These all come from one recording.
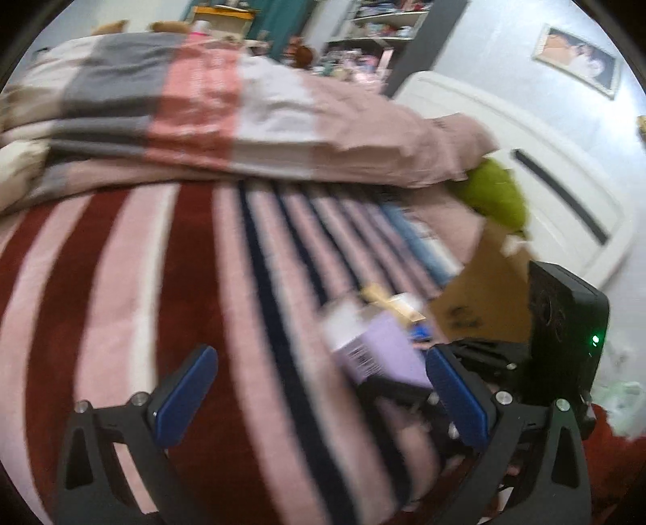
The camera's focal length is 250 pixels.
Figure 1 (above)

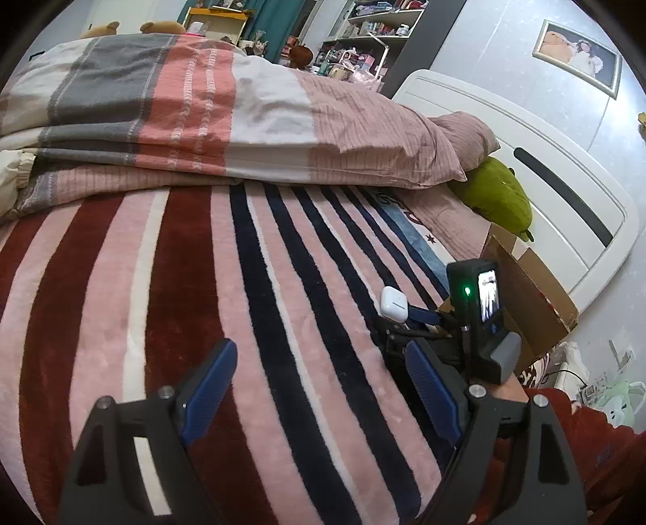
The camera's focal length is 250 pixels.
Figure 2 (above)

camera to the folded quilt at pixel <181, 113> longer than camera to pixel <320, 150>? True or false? False.
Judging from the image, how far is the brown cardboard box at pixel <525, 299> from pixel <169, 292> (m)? 0.38 m
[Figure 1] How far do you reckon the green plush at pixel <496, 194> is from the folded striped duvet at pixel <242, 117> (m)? That's roughly 0.77 m.
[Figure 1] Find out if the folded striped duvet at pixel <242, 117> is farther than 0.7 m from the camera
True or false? False.
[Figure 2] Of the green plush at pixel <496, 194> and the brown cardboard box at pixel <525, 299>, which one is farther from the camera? The green plush lies farther out.
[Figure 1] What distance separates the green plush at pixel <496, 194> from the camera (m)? 0.64 m, roughly.
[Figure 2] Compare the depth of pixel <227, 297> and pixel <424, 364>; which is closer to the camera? Pixel <424, 364>, I think.
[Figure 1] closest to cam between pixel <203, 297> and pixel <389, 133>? Pixel <203, 297>.
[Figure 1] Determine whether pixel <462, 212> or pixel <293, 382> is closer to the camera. Pixel <293, 382>, I think.
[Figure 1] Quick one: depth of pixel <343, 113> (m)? 0.47 m, roughly.
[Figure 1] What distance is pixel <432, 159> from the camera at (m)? It's 0.56 m away.
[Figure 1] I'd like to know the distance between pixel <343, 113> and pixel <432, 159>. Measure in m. Looks like 0.27 m.
